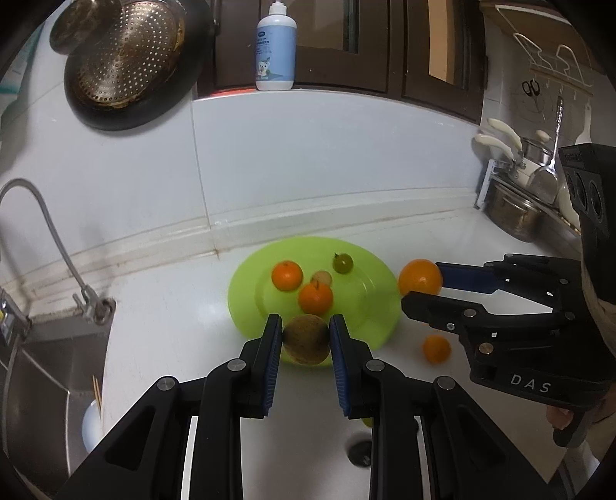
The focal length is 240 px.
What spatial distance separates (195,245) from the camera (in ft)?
1.189

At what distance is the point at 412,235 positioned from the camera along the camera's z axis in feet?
1.438

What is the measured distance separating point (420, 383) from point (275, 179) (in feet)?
1.152

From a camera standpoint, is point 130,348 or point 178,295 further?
point 178,295

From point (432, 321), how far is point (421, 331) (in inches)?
6.66

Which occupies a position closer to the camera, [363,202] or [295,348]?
[295,348]

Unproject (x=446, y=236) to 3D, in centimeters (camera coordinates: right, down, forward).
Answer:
(30.3, -5.3, 44.1)

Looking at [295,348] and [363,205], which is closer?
[295,348]

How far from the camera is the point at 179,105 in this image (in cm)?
23.5

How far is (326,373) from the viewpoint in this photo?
0.224m

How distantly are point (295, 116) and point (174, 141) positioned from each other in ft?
0.590

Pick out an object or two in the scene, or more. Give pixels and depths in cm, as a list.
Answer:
- white counter (154,300): 29.1 cm
- green plate (246,277): 31.0 cm
- brownish-green round fruit (307,339): 11.6 cm

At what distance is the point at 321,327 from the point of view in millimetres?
120

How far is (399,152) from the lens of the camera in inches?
15.90

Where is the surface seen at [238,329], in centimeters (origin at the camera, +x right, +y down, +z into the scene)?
(-7.3, 7.4, 24.3)

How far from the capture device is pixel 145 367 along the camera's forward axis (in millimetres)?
209

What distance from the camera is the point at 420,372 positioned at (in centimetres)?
21.8

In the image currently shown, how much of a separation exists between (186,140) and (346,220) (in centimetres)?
31.4
